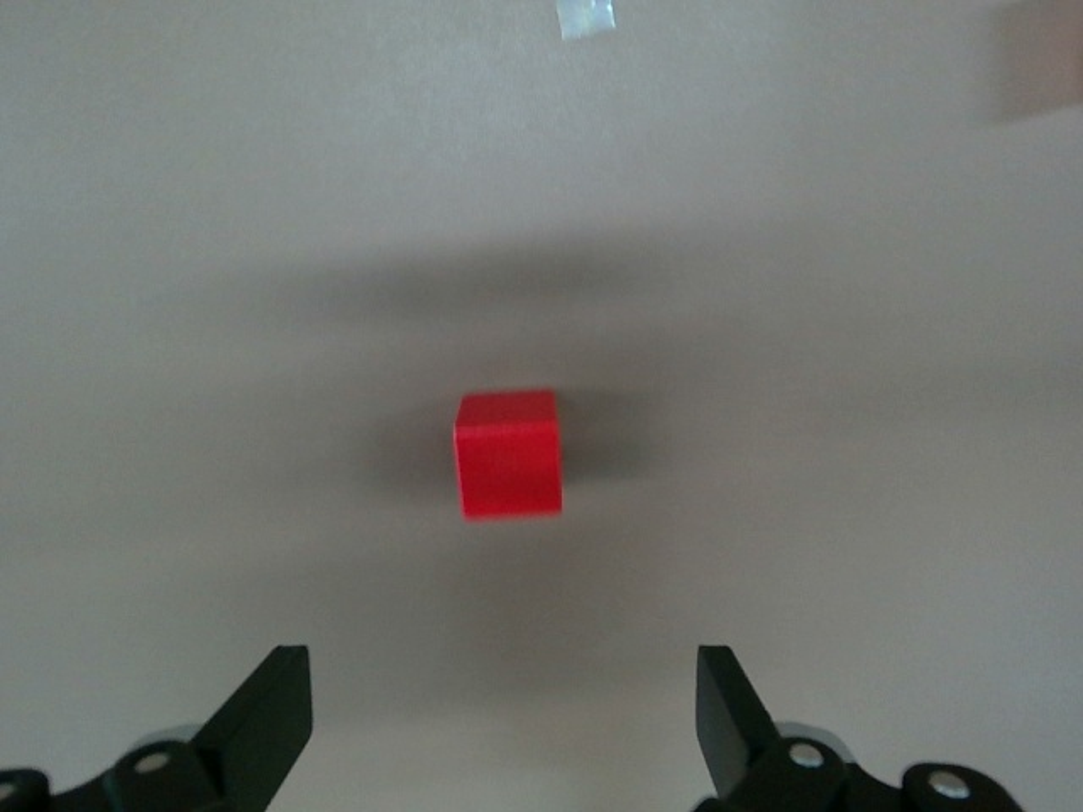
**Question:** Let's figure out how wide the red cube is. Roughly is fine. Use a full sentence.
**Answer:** The real-world width of the red cube is close to 5 cm.

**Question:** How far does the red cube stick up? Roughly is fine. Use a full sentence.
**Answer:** As it sits, the red cube is 5 cm tall.

